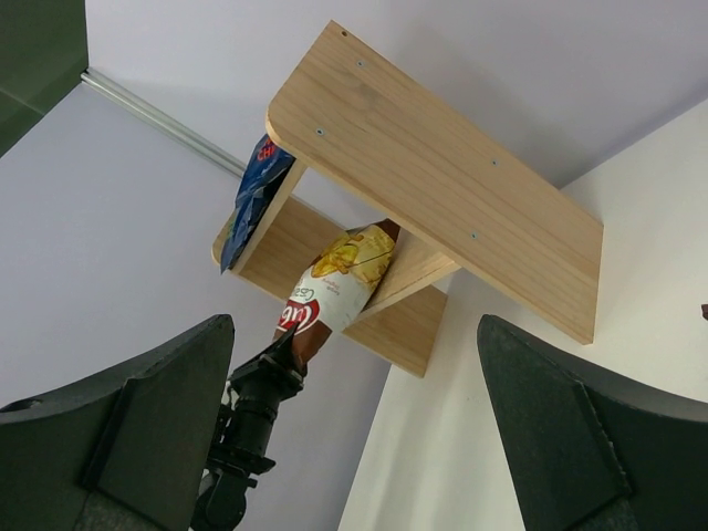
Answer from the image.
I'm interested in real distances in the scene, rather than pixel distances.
* **measured distance pixel (33, 321) to pixel (445, 154):** 782 millimeters.
* **measured distance pixel (209, 19) to pixel (8, 374):** 715 millimeters.
* **measured distance pixel (162, 476) to pixel (552, 444):** 88 millimeters.
